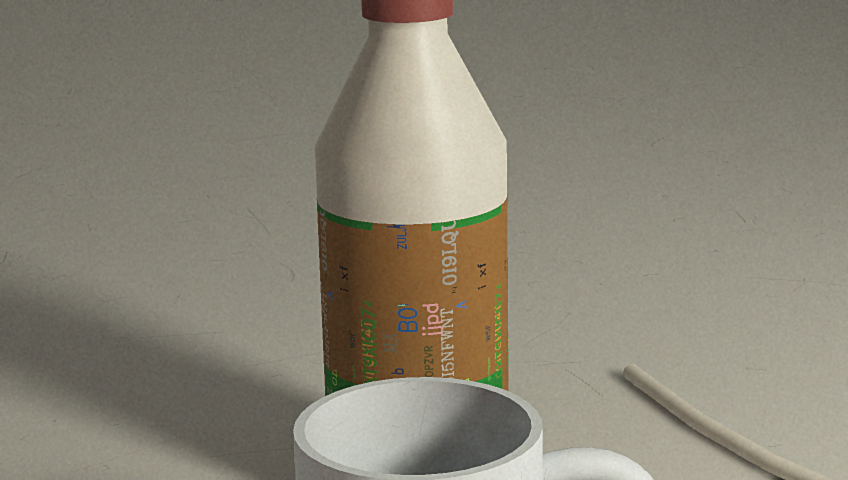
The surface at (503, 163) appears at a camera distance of 0.561 meters.
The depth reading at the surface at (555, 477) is 0.464 meters.
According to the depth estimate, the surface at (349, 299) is 0.561 meters from the camera.
